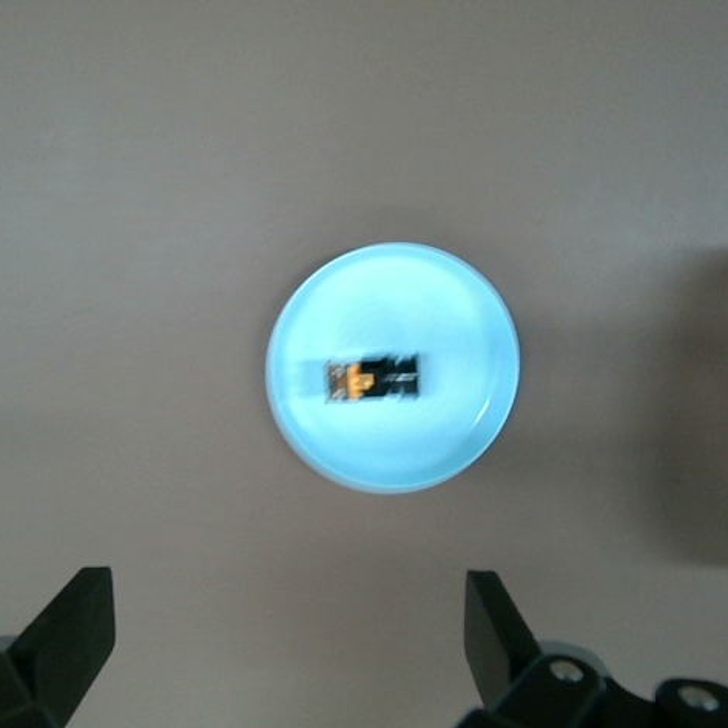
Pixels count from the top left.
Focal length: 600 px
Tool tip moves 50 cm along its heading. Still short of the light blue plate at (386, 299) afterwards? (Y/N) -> N
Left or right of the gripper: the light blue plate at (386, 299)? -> With the gripper as reference, the light blue plate at (386, 299) sits to the right.
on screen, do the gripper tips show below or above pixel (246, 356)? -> The gripper tips appear below pixel (246, 356) in the frame.
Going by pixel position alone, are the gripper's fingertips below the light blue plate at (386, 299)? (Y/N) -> Y.
